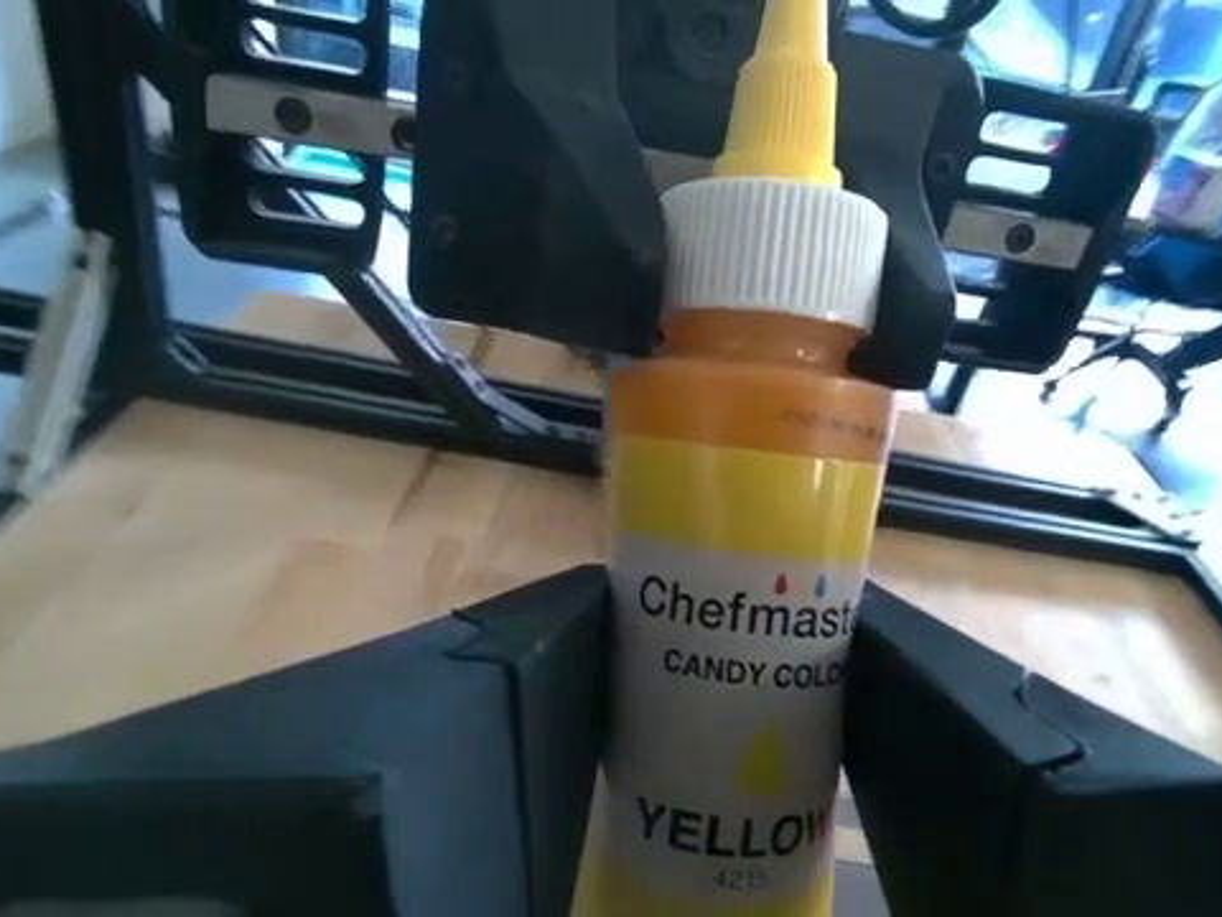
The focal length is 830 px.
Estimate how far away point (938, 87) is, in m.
0.141
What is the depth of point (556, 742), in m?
0.071
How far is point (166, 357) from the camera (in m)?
0.517
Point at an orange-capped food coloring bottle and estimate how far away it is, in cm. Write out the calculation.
Location: (747, 429)
Edges: (610, 452), (882, 469)
Size in the image = sqrt((882 - 610)^2 + (469 - 452)^2) = 273 px
True size: about 2.9 cm
Distance from the camera = focal length * true size / size in the image = 830 * 2.9 / 273 = 8.8 cm
